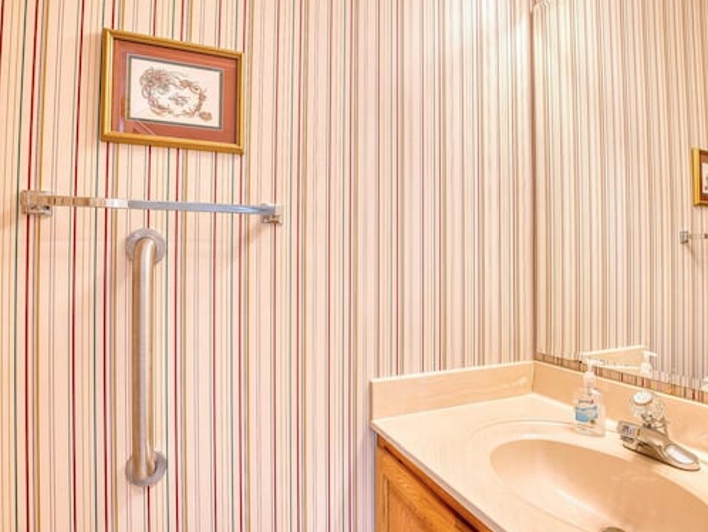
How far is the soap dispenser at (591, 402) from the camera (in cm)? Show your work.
Opposite edges: (589, 360), (589, 435)
True size ~ 18.0 cm
Size in the image = 435 - 360 = 75 px
Focal length ~ 400 px
Distance = focal length * true size / size in the image = 400 * 18.0 / 75 = 96.0 cm
